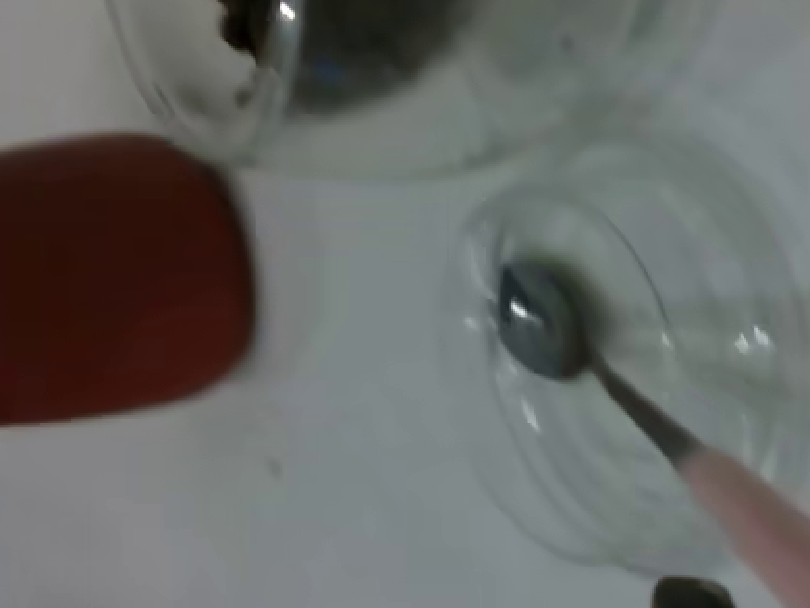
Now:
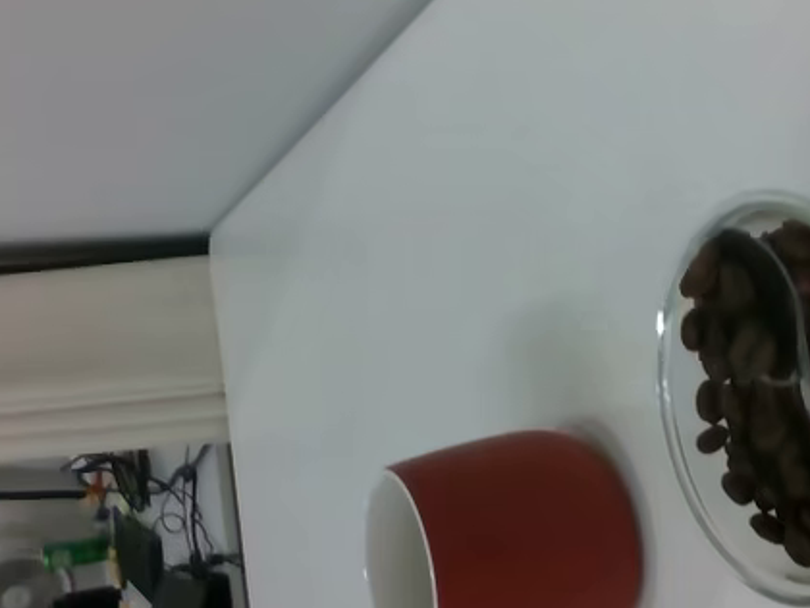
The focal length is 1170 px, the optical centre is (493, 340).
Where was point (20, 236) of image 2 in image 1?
out of view
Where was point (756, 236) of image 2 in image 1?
out of view
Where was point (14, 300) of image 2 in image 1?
out of view
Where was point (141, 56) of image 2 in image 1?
out of view
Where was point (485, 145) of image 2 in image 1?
out of view
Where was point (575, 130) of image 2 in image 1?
out of view
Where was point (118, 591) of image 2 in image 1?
out of view
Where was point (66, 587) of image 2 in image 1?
out of view
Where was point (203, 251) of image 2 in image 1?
out of view
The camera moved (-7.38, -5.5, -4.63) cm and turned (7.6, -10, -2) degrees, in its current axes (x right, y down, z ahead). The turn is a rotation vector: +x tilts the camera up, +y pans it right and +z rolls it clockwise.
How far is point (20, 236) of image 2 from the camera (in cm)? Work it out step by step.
Same point in image 1: out of view, so can't triangulate
Estimated depth: about 105.7 cm
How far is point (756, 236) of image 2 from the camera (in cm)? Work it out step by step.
Same point in image 1: out of view, so can't triangulate
Estimated depth: about 26.3 cm
